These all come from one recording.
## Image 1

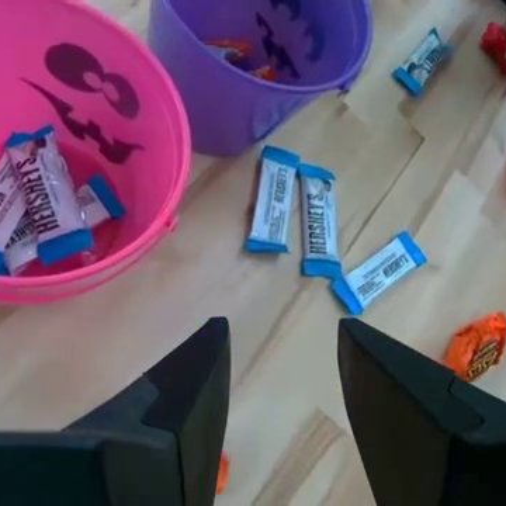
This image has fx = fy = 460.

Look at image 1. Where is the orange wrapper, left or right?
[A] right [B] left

A

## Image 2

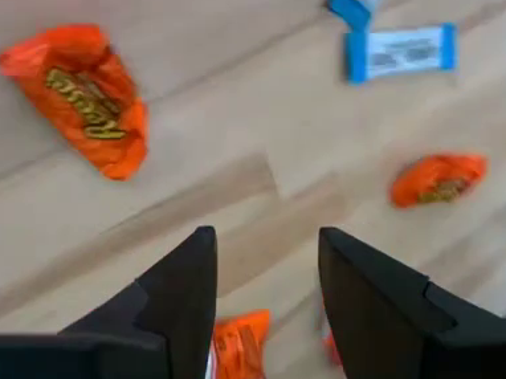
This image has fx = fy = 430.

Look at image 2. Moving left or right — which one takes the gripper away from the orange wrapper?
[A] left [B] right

B

